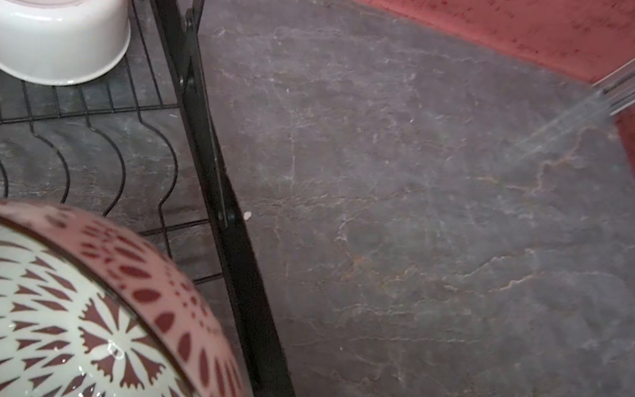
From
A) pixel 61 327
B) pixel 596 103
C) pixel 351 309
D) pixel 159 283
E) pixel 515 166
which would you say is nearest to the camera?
pixel 159 283

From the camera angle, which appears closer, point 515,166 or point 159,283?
point 159,283

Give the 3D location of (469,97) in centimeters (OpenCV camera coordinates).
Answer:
(15.9, -10.3, 46.7)

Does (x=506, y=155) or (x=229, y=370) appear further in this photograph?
(x=506, y=155)

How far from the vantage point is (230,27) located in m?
0.360

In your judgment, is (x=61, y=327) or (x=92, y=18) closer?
(x=61, y=327)

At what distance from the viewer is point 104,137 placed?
0.257m

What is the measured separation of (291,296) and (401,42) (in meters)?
0.313

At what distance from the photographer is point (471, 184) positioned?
16.12 inches

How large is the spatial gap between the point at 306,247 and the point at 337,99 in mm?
151

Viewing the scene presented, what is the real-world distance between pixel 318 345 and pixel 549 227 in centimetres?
27.8

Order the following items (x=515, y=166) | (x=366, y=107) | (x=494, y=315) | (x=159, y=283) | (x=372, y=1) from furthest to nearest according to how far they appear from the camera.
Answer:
(x=372, y=1) > (x=515, y=166) > (x=366, y=107) > (x=494, y=315) > (x=159, y=283)

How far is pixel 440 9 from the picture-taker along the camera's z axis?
20.11 inches

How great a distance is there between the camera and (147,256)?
7.5 cm

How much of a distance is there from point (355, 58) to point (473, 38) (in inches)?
8.57

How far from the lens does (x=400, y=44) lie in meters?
0.456

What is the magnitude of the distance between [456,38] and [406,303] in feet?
1.086

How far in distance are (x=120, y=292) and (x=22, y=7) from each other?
0.224 meters

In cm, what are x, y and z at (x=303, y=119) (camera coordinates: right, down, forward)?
(-1.6, -6.7, 35.2)

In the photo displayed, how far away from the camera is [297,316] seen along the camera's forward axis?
0.897 feet

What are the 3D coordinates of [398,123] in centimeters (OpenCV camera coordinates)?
(7.5, -6.9, 40.3)

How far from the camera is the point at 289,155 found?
0.328 m

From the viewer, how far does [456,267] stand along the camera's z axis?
35.7 cm
